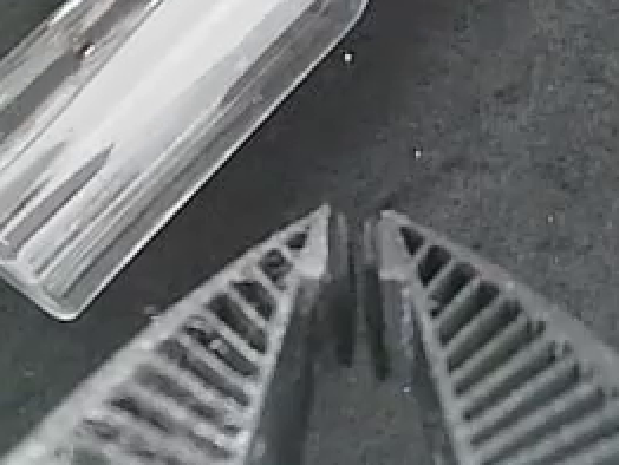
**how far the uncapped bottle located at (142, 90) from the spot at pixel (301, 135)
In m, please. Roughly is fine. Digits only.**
0.04

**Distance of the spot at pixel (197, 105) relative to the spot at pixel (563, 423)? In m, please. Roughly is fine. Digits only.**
0.10

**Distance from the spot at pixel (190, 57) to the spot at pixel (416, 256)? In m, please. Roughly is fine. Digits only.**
0.08

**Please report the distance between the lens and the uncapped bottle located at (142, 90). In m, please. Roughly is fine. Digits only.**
0.18

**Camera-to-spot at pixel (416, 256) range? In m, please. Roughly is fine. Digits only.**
0.12

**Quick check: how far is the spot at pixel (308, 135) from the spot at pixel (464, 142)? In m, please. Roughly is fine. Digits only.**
0.03

